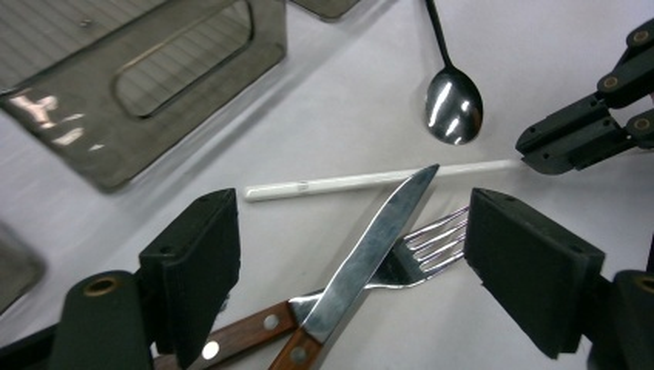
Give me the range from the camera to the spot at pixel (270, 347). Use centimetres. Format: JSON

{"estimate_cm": 14.7}

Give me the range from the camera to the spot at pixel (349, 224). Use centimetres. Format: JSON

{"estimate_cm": 17.9}

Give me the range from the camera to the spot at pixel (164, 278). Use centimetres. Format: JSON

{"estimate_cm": 6.4}

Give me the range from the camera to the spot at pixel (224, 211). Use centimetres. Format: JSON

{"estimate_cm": 8.4}

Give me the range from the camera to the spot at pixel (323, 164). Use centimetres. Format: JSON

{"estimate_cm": 19.6}

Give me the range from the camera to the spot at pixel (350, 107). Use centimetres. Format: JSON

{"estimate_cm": 21.8}

